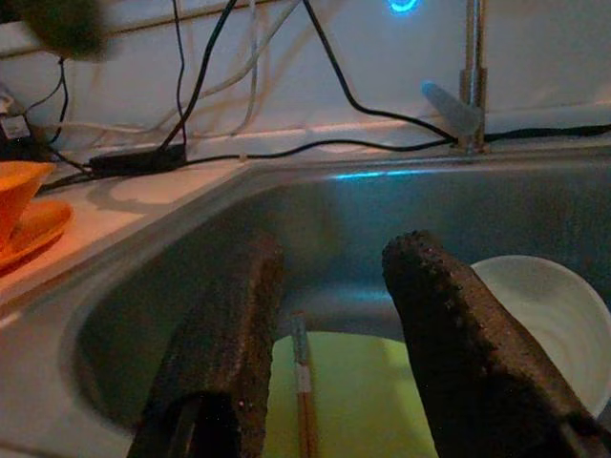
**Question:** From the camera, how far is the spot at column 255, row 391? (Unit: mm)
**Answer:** roughly 65 mm

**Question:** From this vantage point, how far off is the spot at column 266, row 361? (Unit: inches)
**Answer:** roughly 2.8 in

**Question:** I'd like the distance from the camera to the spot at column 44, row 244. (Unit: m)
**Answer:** roughly 0.328 m

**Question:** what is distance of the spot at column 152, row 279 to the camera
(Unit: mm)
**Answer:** roughly 286 mm

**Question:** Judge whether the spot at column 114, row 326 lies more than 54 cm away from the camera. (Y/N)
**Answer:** N

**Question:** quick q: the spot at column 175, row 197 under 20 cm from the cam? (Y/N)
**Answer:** N

